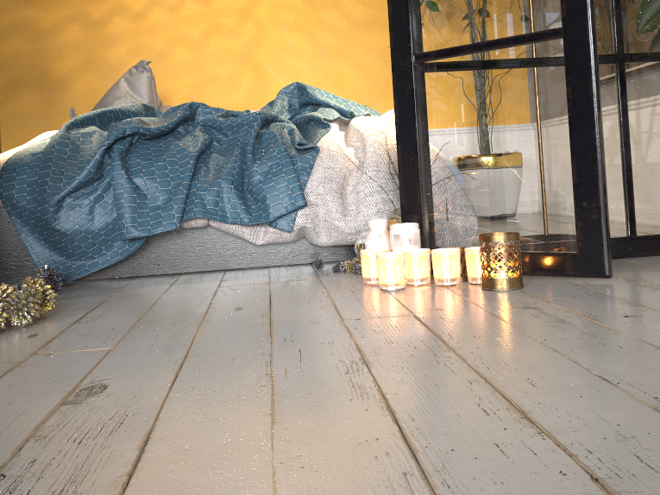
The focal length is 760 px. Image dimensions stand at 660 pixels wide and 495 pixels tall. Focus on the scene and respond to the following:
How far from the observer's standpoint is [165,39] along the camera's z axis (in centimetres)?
481

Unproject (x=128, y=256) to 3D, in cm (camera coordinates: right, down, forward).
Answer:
(-72, 3, 278)

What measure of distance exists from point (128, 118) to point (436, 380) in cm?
230

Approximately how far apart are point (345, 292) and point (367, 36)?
320 cm

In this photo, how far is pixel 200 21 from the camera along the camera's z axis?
4820 mm

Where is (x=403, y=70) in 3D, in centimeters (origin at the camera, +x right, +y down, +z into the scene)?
(22, -54, 229)

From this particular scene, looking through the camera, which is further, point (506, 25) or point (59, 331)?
point (506, 25)

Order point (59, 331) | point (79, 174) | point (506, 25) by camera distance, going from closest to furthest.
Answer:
1. point (59, 331)
2. point (506, 25)
3. point (79, 174)

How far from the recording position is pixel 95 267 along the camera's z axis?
8.87ft

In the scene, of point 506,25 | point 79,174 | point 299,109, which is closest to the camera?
point 506,25

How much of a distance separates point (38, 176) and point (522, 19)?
66.7 inches

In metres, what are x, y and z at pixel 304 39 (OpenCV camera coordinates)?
(-0.17, -1.36, 4.88)

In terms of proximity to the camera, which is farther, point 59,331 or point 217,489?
point 59,331

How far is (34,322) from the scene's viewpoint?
1949 mm

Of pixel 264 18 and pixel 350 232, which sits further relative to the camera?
pixel 264 18

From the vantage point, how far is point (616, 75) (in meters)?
2.36

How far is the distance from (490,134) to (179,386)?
1254 mm

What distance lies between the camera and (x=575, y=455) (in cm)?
83

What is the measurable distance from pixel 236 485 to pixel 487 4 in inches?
65.2

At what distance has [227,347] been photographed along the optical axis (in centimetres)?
150

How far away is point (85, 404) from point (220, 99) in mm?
3897

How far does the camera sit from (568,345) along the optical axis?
132cm

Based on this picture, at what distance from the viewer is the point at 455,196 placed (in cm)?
223
